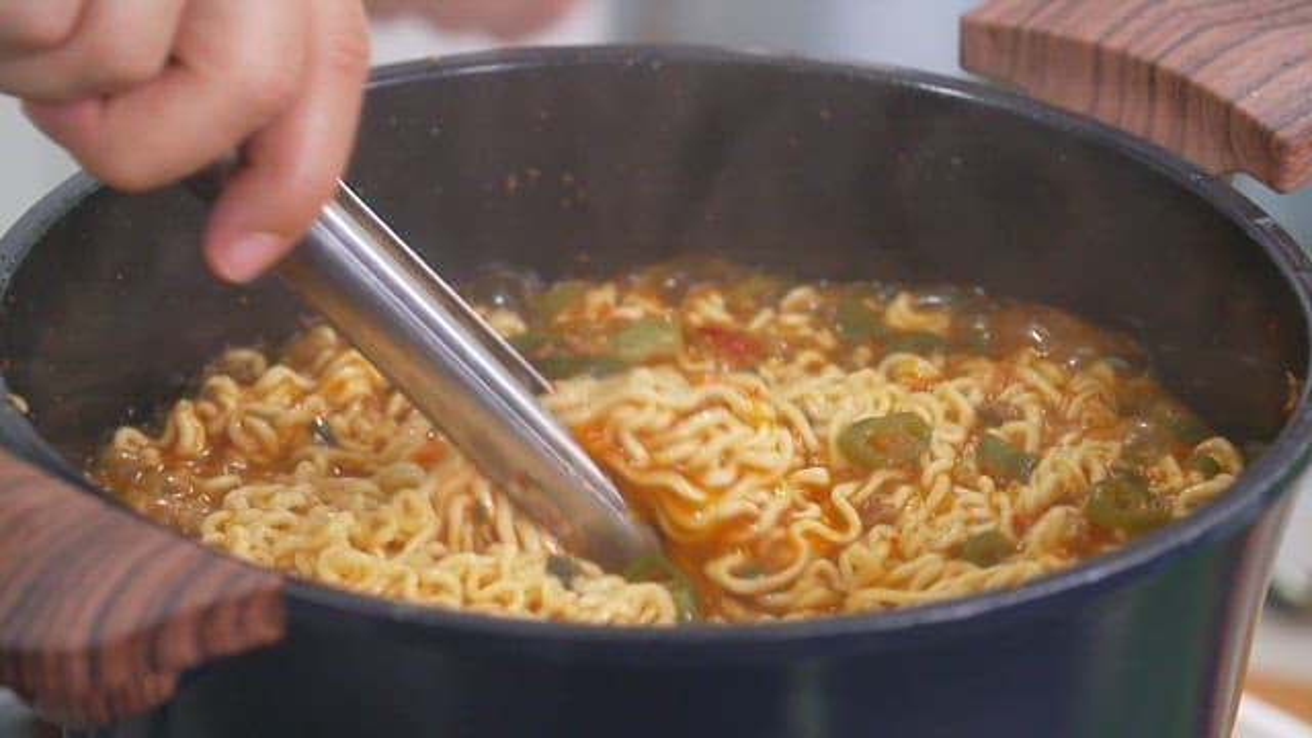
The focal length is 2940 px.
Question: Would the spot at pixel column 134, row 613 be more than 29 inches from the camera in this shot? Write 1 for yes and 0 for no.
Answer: 0

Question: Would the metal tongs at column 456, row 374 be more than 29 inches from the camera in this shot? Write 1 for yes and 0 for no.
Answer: 0

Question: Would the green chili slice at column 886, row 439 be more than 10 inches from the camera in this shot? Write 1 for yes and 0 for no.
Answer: 1

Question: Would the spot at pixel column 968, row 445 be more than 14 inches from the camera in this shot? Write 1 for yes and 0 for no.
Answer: 1

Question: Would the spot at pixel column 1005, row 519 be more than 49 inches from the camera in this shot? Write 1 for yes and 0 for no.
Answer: 0

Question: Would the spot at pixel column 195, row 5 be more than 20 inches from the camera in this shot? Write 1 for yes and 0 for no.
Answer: 0

